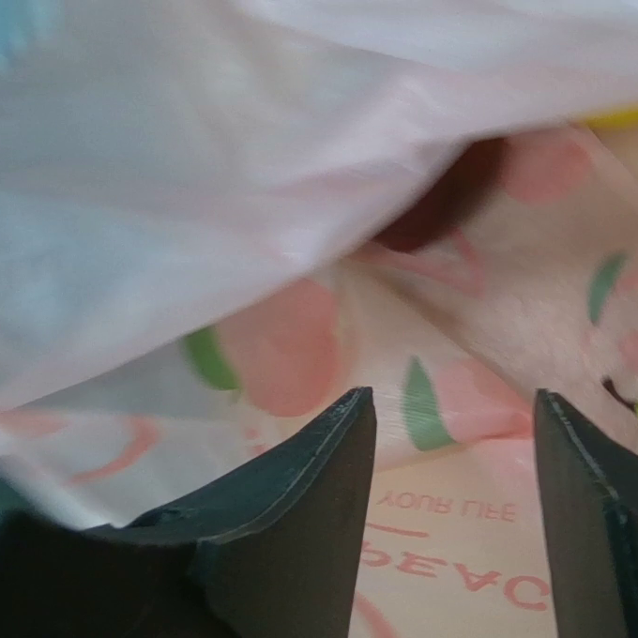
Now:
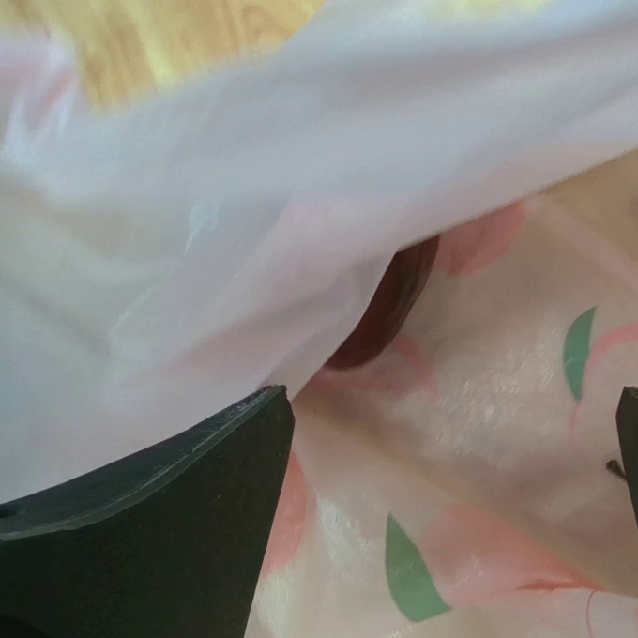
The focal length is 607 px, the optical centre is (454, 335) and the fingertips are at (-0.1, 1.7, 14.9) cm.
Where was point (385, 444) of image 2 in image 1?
[432, 321]
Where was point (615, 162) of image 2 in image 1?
out of view
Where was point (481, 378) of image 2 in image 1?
[521, 290]
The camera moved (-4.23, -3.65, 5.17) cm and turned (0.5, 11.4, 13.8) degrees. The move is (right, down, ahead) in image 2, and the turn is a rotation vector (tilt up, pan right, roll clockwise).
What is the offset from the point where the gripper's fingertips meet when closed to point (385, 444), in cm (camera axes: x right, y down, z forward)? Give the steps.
Same point in image 1: (432, 321)
Lens distortion: small
With the camera's turn undone = (432, 321) rotated by (-0.5, -11.4, -13.8) degrees = (308, 347)
Shift in y = 347 - 444 = -97 px
Pixels from centre = 347 - 335 = 12 px
Depth = (focal length × move down - pixels from centre × move ahead) / shift = (607 × (-3.65) - 12 × 5.17) / (-97) = (-2215.55 - 62.04) / (-97) = -2277.59 / (-97) = 23.5 cm
Right of the camera = (x - centre x) × depth / focal length = (385 - 454) × 23.5 / 607 = -2.7 cm
Down from the camera = (y - centre y) × depth / focal length = (444 - 335) × 23.5 / 607 = 4.2 cm
Offset = (right, down, depth) - fingertips = (-2.7, 4.2, 23.5) - (-0.1, 1.7, 14.9) = (-2.6, 2.5, 8.6) cm
Between the fingers? no
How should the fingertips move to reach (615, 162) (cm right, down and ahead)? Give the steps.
Same point in image 1: out of view, so can't triangulate
Depth by eye ≈ 24.3 cm
Right of the camera = (x - centre x) × depth / focal length = (615 - 454) × 24.3 / 607 = 6.4 cm
Down from the camera = (y - centre y) × depth / focal length = (162 - 335) × 24.3 / 607 = -6.9 cm
Offset = (right, down, depth) - fingertips = (6.4, -6.9, 24.3) - (-0.1, 1.7, 14.9) = (6.5, -8.6, 9.4) cm
Between the fingers? no
